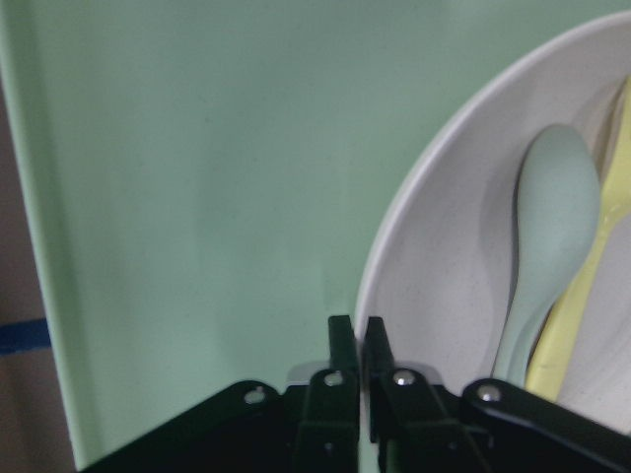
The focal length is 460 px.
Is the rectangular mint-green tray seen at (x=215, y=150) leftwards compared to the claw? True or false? True.
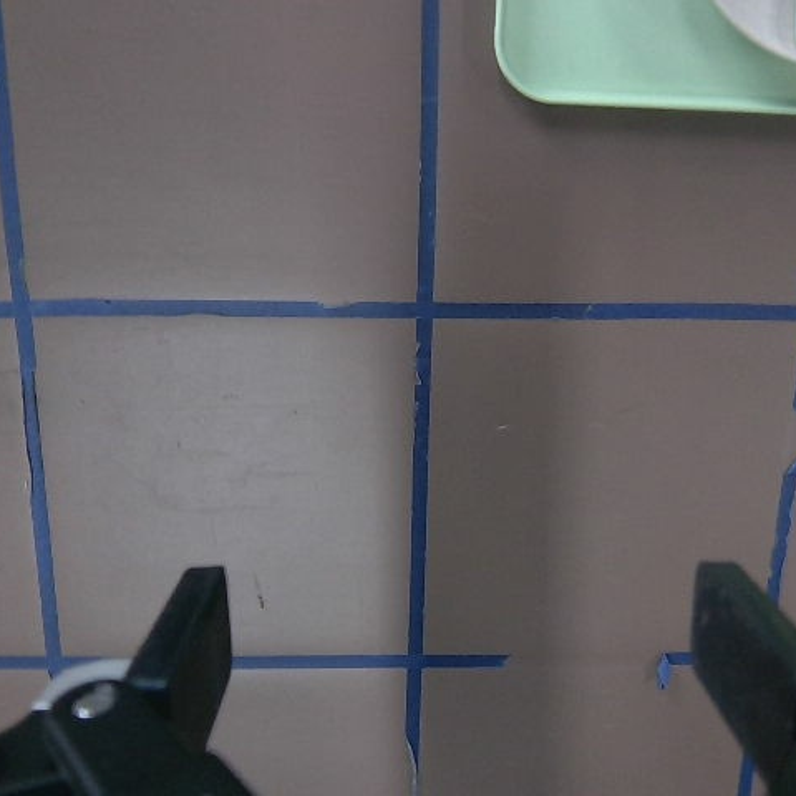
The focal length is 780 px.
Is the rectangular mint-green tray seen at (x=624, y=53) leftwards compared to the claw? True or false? False.
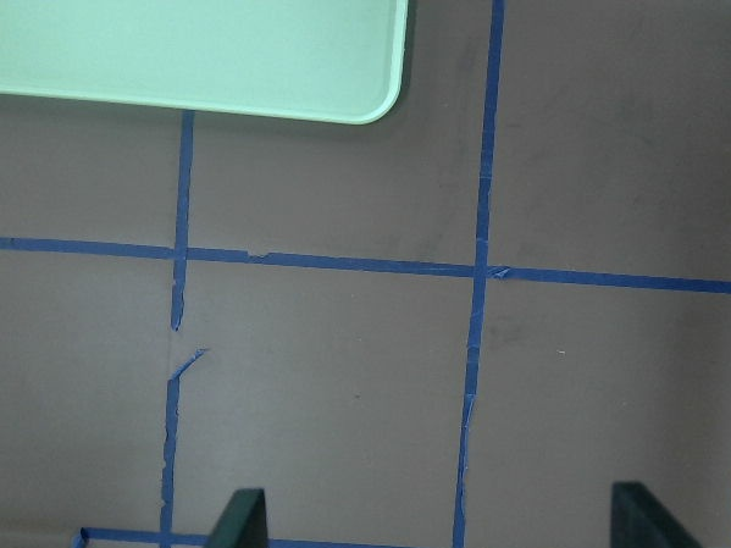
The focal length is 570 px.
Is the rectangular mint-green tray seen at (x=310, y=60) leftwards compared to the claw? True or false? True.
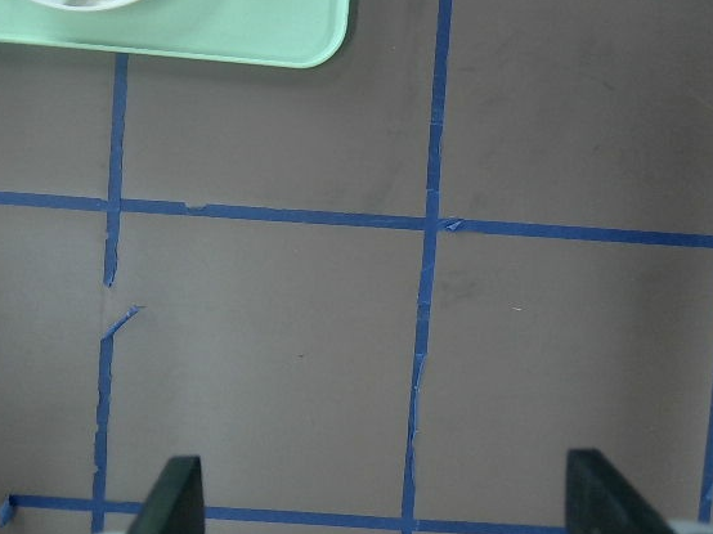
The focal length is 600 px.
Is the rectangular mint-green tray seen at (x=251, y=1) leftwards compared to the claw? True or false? True.
